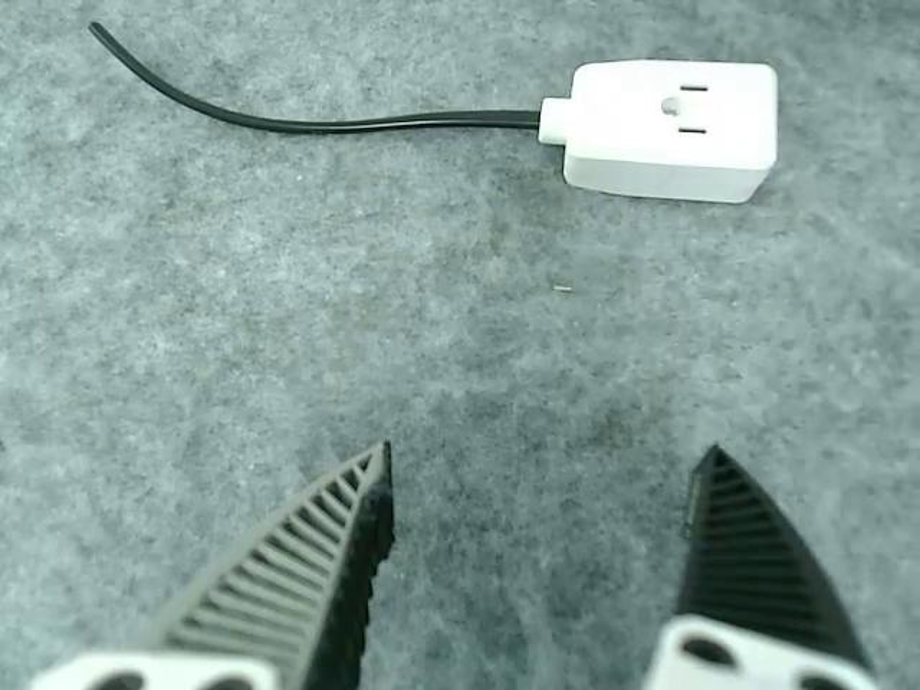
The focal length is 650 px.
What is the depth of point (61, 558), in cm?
14.8
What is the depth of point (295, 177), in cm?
17.4
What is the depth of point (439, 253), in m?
0.168
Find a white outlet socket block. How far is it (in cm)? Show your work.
Pixel: (669, 130)
Edge pixels: (539, 126), (776, 134)
Apparent span = √((776 − 539)² + (134 − 126)²) = 237 px
Physical span ≈ 5.6 cm
Distance from the camera = focal length × physical span / apparent span = 650 × 5.6 / 237 = 15.4 cm
